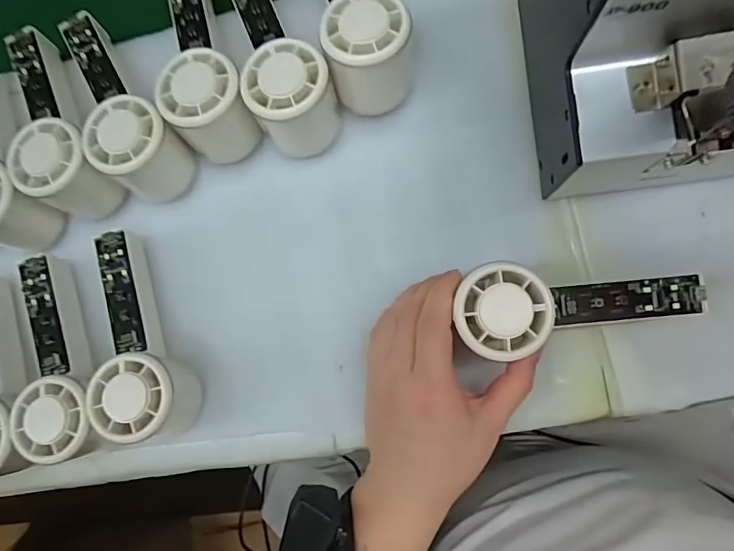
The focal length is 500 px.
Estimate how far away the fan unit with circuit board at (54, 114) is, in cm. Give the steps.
Edges: (5, 37), (93, 221)
Physical size ~ 15.1 cm
Apparent size = sqrt((93 - 5)**2 + (221 - 37)**2) = 204 px
Distance = focal length * physical size / apparent size = 500 * 15.1 / 204 = 37.0 cm
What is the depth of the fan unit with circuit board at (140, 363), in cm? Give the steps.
Edges: (128, 232), (128, 445)
Physical size ~ 15.4 cm
Apparent size = 445 - 232 = 213 px
Distance = focal length * physical size / apparent size = 500 * 15.4 / 213 = 36.2 cm
